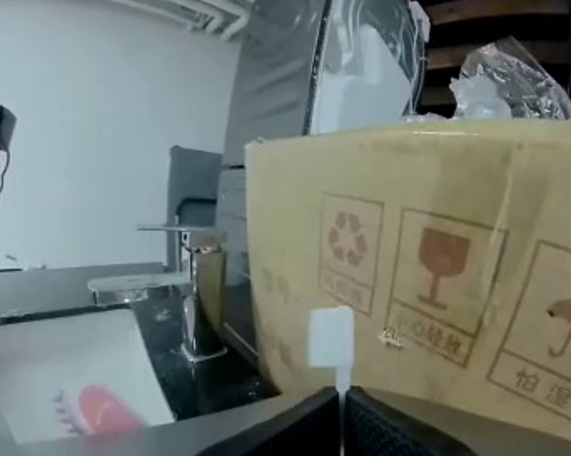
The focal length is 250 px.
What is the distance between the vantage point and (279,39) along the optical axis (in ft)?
2.42

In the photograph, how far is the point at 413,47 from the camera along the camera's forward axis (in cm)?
76.8

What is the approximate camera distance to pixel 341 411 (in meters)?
0.09

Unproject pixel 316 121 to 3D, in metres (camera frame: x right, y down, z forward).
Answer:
(0.070, -0.275, 0.631)

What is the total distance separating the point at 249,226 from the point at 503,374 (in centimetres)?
26.2

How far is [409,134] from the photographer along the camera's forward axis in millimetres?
108

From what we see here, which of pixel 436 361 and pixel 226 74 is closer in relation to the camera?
pixel 436 361

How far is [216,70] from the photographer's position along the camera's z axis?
224.3cm

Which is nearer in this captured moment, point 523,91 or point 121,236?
point 523,91

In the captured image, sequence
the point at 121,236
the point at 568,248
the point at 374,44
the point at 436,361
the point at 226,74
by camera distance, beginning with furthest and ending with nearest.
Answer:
the point at 226,74 > the point at 121,236 > the point at 374,44 > the point at 436,361 > the point at 568,248

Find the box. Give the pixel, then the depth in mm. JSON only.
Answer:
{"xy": [570, 303], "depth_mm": 49}

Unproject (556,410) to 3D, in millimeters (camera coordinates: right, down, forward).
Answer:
(104, 73, 47)

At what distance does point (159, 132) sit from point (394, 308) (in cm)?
242.8

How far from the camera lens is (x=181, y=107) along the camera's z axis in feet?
7.07

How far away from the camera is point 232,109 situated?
0.96 meters

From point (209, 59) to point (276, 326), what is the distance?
263.8 centimetres

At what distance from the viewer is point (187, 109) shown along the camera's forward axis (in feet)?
7.18

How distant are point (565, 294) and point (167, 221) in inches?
88.31
